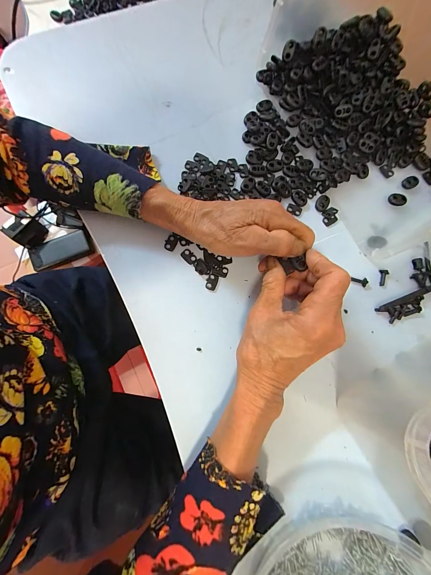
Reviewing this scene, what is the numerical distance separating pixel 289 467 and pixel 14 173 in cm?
39.1

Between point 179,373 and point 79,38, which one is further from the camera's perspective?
point 79,38

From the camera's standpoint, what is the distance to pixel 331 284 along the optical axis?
0.189 meters

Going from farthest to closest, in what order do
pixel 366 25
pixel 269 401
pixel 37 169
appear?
pixel 366 25, pixel 37 169, pixel 269 401

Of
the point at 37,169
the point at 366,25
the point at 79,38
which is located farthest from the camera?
the point at 79,38

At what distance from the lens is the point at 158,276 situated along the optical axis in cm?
27.7

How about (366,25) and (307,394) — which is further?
(366,25)

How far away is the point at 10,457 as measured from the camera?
21.5 cm

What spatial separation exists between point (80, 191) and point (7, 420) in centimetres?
22.4

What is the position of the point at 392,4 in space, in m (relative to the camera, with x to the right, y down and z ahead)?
(0.212, -0.339, 0.295)

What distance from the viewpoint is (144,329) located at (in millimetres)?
264

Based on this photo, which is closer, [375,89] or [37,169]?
[37,169]

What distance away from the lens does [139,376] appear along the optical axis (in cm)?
91.0

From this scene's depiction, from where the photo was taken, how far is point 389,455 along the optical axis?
0.786 feet

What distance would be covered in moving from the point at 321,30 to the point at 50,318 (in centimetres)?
51.6

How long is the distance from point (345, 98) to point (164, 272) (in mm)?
313

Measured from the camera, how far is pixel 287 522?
22.7 centimetres

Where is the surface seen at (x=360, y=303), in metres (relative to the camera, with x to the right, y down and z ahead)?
(0.166, 0.018, 0.282)

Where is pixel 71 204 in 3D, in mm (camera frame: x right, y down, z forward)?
(-153, -88, 262)

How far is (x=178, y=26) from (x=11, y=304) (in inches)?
17.03

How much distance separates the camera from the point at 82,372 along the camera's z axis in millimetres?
363

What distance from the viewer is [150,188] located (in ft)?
0.777

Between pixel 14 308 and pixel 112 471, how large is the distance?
264mm
